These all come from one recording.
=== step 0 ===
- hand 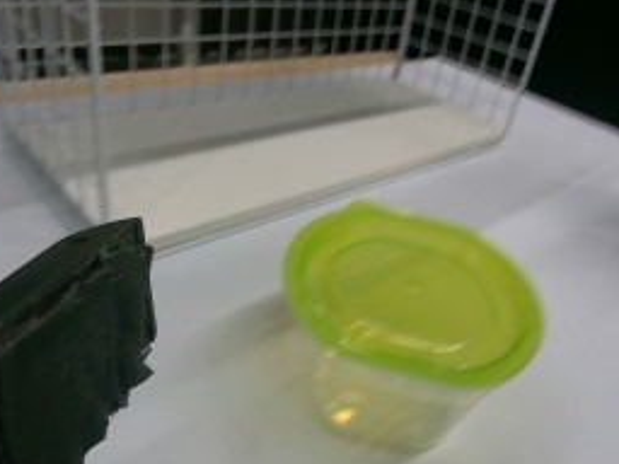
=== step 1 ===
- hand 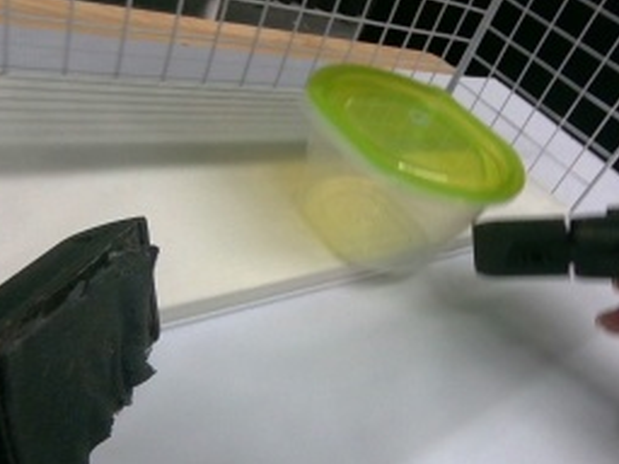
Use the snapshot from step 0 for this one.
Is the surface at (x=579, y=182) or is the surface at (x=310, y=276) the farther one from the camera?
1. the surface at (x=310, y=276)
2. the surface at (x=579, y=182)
2
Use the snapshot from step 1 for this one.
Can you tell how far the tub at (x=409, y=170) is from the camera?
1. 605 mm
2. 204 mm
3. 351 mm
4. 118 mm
2
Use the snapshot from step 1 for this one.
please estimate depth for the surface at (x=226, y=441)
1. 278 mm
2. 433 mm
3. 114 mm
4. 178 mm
4
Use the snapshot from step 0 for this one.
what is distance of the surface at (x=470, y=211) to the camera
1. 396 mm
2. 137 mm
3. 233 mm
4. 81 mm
1
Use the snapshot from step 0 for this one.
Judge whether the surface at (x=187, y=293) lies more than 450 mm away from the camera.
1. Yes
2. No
2
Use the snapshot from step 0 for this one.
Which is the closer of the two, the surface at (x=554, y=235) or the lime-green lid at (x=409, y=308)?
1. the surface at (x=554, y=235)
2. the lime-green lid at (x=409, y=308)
2
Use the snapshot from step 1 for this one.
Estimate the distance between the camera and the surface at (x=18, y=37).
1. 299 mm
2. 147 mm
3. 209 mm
1
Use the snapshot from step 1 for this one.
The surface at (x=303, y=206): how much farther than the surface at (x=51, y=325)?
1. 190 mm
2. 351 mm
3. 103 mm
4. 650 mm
1
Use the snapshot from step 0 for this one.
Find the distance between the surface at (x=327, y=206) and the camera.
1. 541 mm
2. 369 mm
2
